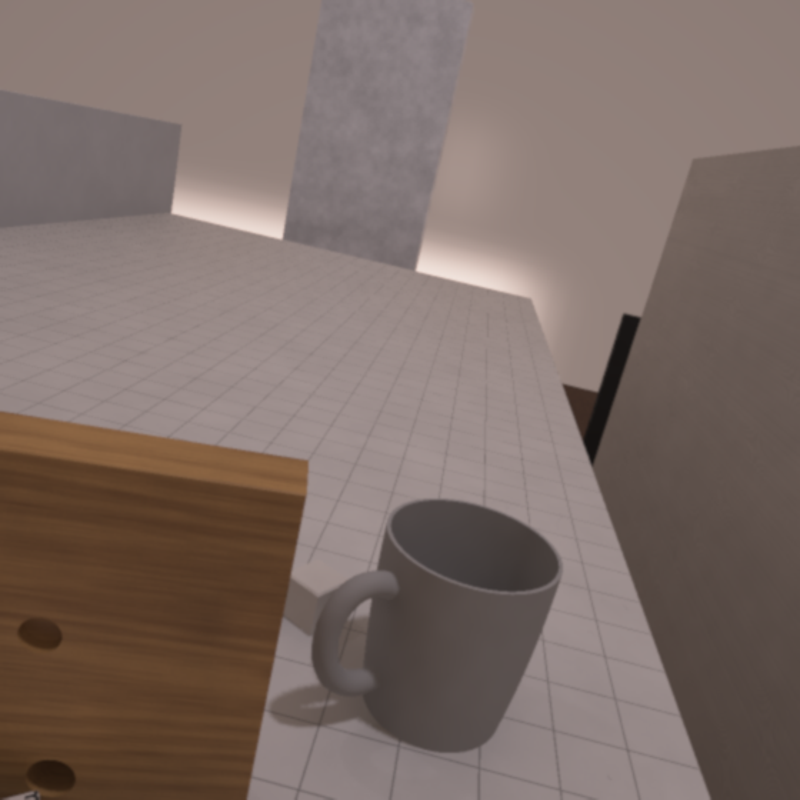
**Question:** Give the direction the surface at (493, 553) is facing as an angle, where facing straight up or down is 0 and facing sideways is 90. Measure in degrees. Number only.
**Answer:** 88

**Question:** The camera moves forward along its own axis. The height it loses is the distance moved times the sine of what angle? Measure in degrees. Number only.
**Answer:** 18

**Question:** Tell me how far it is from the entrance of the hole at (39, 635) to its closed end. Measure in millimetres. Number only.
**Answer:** 5

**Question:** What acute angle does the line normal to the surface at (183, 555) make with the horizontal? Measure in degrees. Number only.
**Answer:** 0

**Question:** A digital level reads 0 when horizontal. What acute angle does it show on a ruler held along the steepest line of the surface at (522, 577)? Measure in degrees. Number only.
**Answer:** 88

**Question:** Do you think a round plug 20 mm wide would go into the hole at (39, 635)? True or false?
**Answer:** false

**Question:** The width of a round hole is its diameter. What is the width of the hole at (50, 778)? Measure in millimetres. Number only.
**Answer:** 14

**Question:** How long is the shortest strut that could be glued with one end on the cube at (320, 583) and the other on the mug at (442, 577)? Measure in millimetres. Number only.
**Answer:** 27

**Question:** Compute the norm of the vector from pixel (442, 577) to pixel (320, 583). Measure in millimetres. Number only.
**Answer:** 98

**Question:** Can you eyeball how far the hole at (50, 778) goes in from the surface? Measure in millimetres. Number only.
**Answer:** 11

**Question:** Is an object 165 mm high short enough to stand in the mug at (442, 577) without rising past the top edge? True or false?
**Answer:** false

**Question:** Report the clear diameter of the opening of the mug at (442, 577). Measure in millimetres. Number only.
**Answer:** 70

